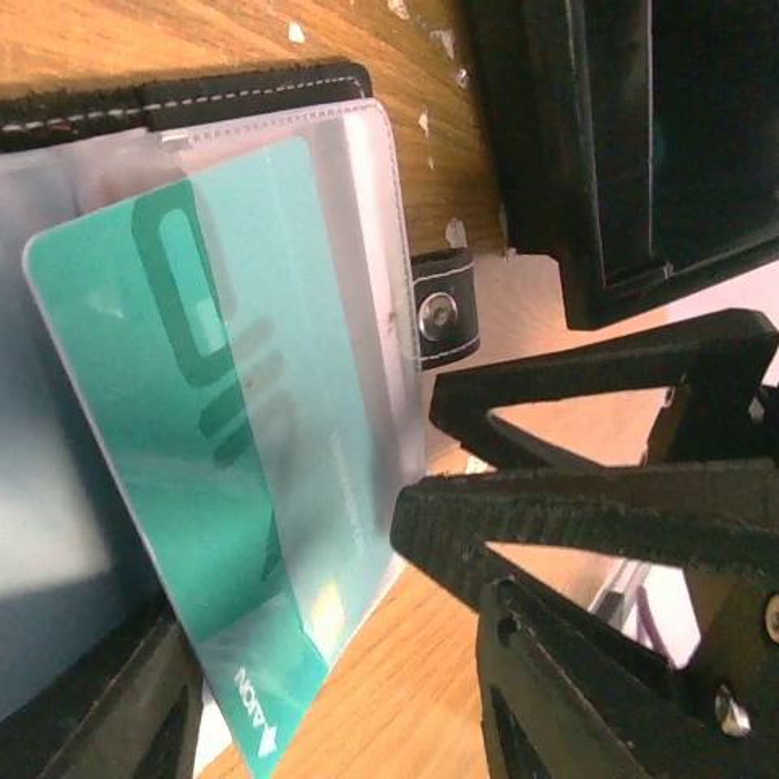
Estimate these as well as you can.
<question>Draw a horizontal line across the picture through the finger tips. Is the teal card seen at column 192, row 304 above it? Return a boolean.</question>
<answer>True</answer>
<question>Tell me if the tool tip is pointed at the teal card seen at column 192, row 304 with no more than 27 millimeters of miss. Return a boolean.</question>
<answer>False</answer>
